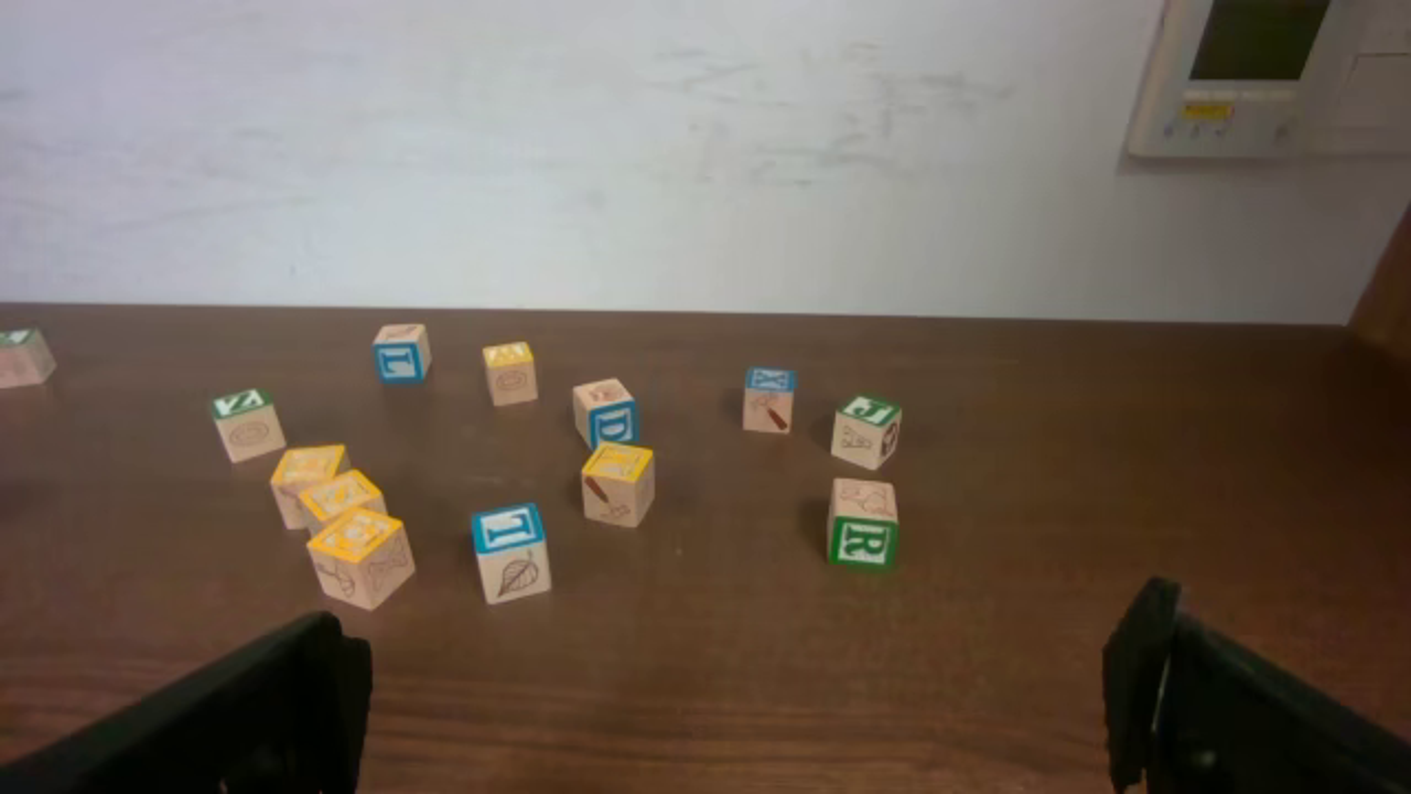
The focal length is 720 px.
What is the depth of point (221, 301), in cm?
63.0
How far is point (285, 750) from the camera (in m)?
0.078
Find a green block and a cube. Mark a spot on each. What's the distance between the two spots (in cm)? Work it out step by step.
Green block: pixel (865, 539), depth ≈ 34.2 cm
Cube: pixel (620, 473), depth ≈ 36.5 cm
Gap in the image plane ≈ 12.3 cm
Depth gap = 36.5 - 34.2 = 2.3 cm
Straight-line distance = √(gap in the image plane² + depth gap²) = √(12.3² + 2.3²) = 12.5 cm
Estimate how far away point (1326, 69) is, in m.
0.528
